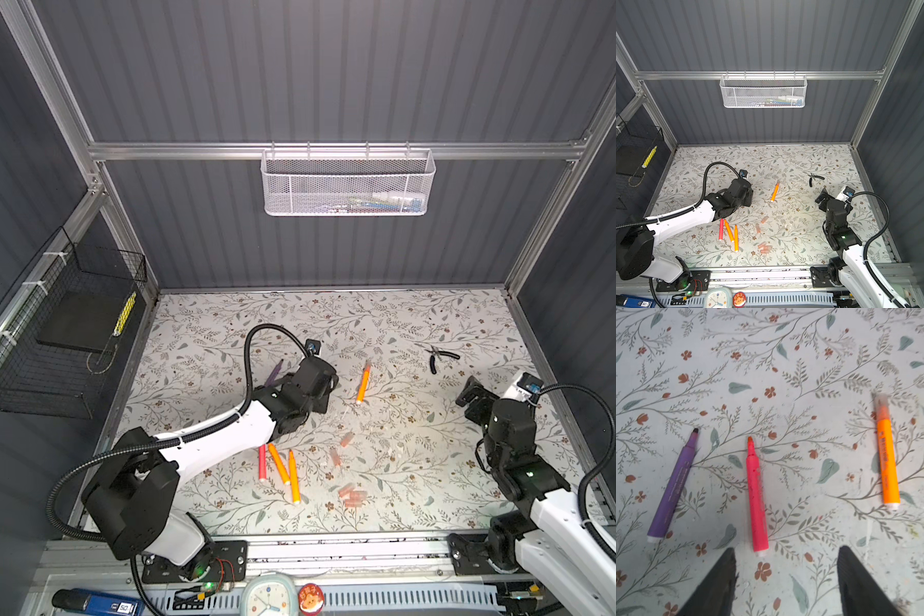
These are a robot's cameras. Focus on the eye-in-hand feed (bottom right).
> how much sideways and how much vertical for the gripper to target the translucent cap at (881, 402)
12.2 cm to the right, then 2.4 cm up
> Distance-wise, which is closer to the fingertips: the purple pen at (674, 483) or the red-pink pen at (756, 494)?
The red-pink pen
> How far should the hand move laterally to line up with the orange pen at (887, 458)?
11.7 cm to the right
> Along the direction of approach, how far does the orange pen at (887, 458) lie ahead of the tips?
12.8 cm
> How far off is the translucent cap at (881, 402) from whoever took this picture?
24.7 cm
